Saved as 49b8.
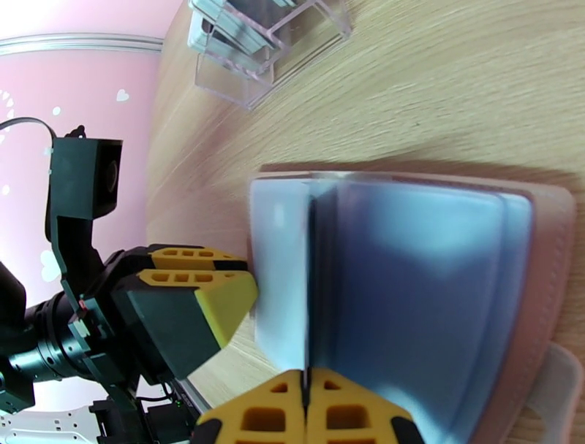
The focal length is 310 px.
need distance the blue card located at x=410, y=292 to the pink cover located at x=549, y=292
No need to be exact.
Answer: 5 centimetres.
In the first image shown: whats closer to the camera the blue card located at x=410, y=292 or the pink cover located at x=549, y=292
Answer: The pink cover.
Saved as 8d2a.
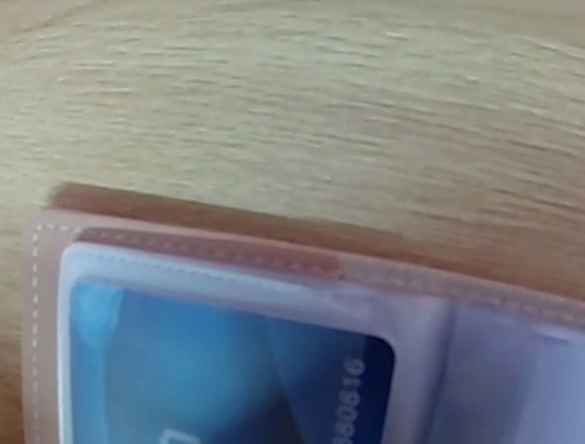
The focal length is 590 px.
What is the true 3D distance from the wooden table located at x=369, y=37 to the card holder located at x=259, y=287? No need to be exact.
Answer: 4 centimetres.
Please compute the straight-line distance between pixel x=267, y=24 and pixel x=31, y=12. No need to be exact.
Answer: 5 centimetres.
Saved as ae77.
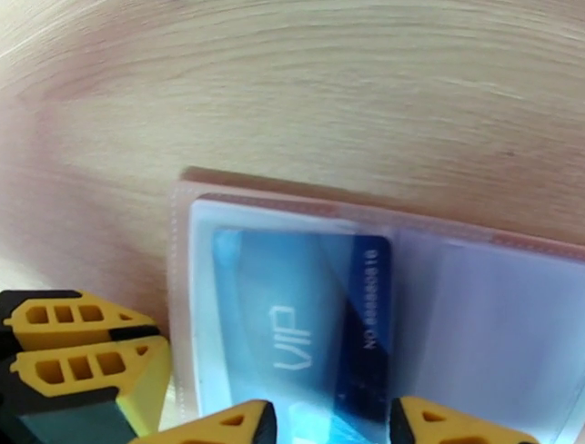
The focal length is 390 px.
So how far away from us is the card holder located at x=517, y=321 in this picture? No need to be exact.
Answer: 9 centimetres.
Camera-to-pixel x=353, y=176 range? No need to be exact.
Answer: 10 centimetres.
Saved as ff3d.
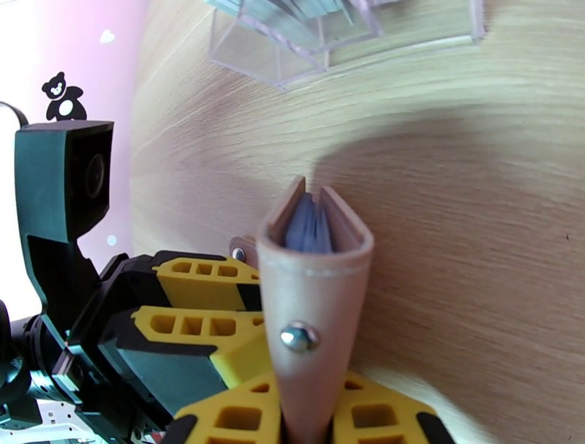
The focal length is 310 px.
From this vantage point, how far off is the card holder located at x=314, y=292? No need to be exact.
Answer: 5 centimetres.
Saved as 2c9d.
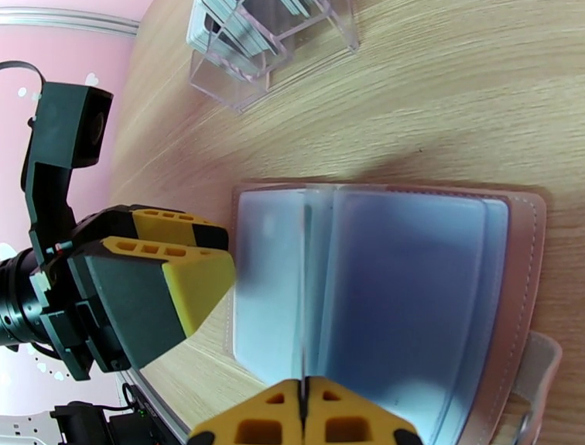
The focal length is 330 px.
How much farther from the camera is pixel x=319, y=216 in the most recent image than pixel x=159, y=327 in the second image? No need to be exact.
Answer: 4 centimetres.
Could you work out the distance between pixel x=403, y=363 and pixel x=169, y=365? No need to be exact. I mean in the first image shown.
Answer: 12 centimetres.
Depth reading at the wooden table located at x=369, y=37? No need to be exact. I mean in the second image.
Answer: 9 centimetres.
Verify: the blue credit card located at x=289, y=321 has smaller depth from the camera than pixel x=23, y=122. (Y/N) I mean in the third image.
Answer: Y.
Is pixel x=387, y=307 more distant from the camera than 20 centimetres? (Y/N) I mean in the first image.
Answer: N.
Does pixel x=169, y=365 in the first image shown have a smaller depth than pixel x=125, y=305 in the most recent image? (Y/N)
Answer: N.
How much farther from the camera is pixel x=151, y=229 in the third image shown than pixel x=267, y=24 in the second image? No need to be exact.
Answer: 5 centimetres.
